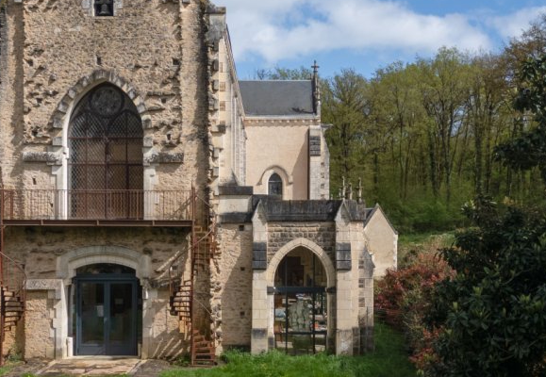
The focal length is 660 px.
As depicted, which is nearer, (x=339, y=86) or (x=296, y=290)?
(x=296, y=290)

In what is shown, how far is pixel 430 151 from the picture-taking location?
4267cm

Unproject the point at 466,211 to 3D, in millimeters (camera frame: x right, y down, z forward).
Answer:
(2723, 324, 9393)

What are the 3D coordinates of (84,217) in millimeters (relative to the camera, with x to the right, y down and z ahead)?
(-4736, 718, 16279)

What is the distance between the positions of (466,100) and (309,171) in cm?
1592

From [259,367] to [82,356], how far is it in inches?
185

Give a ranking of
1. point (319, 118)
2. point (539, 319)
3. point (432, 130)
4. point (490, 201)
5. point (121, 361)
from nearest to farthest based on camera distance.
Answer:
point (539, 319) < point (490, 201) < point (121, 361) < point (319, 118) < point (432, 130)

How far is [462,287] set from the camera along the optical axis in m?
8.62

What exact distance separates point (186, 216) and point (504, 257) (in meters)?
9.25

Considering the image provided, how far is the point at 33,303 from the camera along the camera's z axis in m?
15.9

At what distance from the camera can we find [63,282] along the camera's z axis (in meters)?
15.8

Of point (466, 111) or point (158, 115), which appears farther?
point (466, 111)

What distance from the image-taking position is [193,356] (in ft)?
50.2

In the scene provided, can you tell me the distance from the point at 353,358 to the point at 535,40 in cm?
2153

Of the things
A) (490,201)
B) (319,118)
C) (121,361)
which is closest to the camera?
(490,201)

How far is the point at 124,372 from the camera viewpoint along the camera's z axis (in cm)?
1460

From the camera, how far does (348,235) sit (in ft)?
53.1

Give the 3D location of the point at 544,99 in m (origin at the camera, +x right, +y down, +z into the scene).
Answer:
(3.38, -1.11, 8.31)

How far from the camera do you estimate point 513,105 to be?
8674 millimetres

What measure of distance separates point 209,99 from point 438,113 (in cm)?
2990

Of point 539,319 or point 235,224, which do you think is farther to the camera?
point 235,224

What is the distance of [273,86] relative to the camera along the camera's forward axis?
3497 centimetres

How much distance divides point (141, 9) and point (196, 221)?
5.46m
